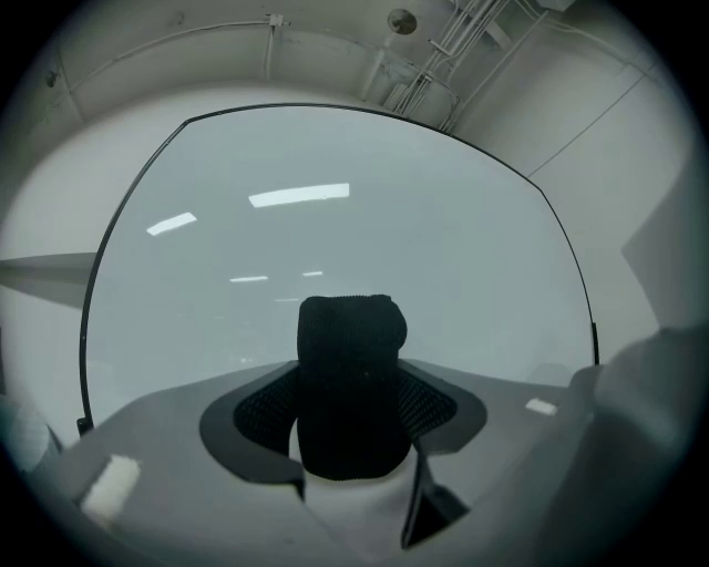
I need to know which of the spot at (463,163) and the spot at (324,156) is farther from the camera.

spot at (463,163)

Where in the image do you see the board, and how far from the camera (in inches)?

(332,210), 6.2 inches

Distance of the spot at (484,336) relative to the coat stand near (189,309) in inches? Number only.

no coat stand visible

